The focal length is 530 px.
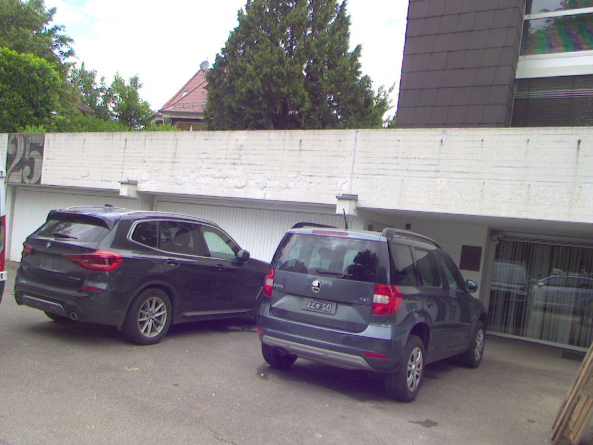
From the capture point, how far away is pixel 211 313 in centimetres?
753

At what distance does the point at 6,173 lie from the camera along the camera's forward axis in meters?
5.37

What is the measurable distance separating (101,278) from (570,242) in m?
8.62

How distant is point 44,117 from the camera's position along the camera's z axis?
1577cm

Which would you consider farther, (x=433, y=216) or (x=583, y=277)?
(x=583, y=277)

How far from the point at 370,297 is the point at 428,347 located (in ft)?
3.49

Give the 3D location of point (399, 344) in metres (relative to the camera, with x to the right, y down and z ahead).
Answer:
(0.97, 1.11, 4.99)

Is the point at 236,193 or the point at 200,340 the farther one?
the point at 236,193

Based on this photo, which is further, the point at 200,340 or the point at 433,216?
the point at 433,216

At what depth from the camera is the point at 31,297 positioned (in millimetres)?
6210

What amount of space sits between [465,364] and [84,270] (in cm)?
519

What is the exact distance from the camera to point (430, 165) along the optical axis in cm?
886

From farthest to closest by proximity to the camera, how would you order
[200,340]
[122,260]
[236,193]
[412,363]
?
[236,193]
[200,340]
[122,260]
[412,363]

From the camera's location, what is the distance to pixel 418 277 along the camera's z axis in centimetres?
502

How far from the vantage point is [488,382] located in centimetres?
668

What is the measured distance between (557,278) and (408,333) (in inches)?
265

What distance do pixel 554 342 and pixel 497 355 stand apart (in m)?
2.49

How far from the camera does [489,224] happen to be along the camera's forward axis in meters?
9.78

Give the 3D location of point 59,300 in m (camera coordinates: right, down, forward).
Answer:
(-2.74, 0.86, 5.97)

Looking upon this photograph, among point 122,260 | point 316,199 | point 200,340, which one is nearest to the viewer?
point 122,260

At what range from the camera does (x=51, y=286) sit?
6247 mm

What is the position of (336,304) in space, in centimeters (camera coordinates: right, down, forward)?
(39, 78, 519)

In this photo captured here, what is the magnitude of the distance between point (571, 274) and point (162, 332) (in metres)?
7.89
